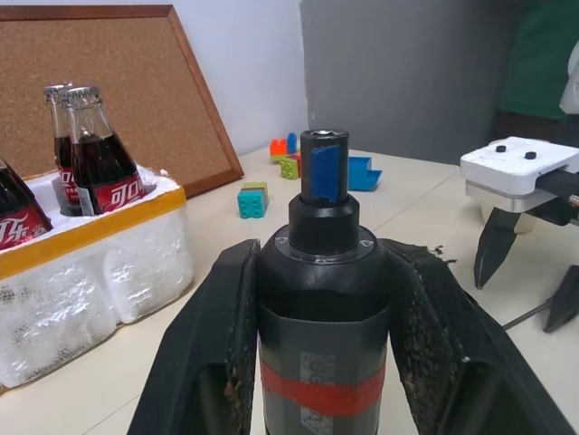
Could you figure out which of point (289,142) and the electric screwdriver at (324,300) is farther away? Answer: point (289,142)
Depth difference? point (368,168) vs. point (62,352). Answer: roughly 0.251 meters
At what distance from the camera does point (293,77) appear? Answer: roughly 0.836 meters
